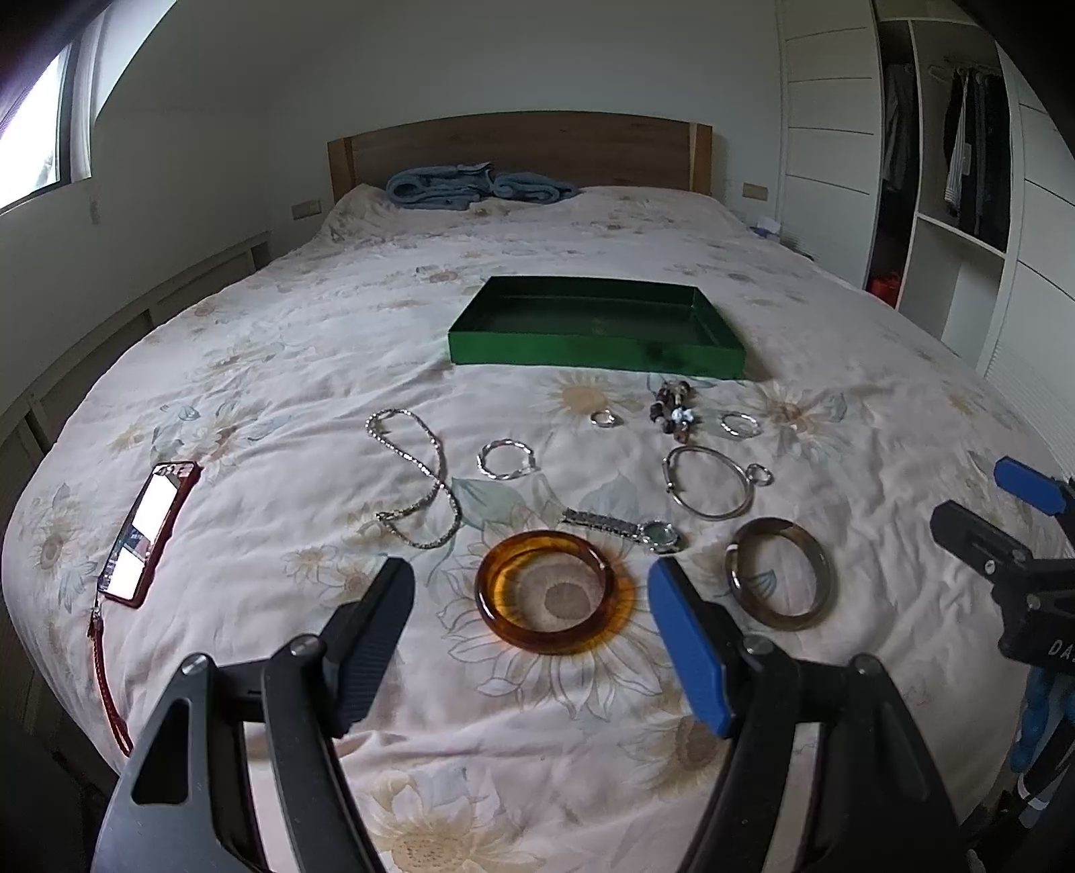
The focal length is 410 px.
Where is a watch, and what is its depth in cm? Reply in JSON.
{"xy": [655, 534], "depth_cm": 24.0}
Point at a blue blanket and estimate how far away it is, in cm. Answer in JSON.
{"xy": [461, 186], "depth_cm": 134.9}
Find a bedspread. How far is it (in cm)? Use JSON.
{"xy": [490, 756], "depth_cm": 14.7}
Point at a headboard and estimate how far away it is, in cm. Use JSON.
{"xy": [572, 146], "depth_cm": 151.1}
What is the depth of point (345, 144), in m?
1.401
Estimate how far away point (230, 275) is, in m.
1.416
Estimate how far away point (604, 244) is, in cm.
89.5
